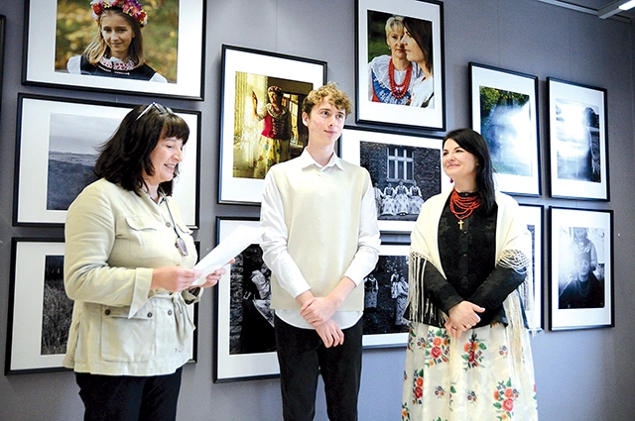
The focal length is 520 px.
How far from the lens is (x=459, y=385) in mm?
1936

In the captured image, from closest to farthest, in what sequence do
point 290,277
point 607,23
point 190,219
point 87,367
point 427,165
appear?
point 87,367, point 290,277, point 190,219, point 427,165, point 607,23

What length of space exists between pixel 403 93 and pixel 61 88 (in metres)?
1.62

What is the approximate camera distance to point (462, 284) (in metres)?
2.03

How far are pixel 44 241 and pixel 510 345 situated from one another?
1.85 meters

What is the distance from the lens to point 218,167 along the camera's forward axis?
7.51 ft

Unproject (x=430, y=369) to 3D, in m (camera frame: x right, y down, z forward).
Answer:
(0.44, 0.63, 2.02)

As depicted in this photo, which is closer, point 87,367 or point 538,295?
point 87,367

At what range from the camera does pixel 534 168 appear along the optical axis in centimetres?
303

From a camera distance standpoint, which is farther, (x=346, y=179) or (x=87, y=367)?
(x=346, y=179)

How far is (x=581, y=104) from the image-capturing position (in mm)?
3236

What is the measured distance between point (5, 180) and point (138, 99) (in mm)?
606

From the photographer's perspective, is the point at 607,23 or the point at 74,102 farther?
the point at 607,23

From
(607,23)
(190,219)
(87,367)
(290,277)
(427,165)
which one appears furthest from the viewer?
(607,23)

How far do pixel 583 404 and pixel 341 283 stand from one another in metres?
2.10

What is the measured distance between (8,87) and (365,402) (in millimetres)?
2096

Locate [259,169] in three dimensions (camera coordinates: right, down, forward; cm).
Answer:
(-27, -19, 236)

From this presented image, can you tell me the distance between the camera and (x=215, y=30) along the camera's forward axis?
2.36m

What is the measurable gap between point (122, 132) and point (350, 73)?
4.63ft

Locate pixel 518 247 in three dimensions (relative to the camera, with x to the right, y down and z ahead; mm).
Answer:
(781, 143, 2008)

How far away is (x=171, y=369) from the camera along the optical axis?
1446mm

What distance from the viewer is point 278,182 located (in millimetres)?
2010

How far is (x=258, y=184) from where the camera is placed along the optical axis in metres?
2.36
